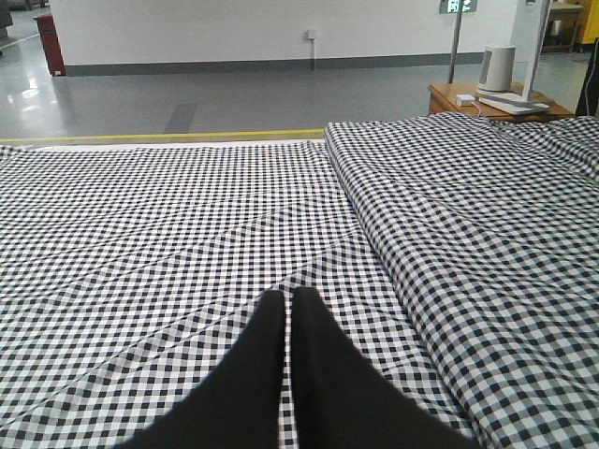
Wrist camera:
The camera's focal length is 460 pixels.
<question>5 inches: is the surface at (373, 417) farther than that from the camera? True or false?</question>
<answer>False.</answer>
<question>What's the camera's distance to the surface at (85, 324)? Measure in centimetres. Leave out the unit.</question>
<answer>77.3</answer>
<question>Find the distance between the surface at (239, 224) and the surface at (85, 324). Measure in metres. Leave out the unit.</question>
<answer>0.385</answer>
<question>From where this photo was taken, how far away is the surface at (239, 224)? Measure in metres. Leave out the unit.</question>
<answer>1.044</answer>
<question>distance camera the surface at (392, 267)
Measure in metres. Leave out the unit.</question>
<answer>0.820</answer>
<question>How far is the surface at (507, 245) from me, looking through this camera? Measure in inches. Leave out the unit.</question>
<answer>30.8</answer>
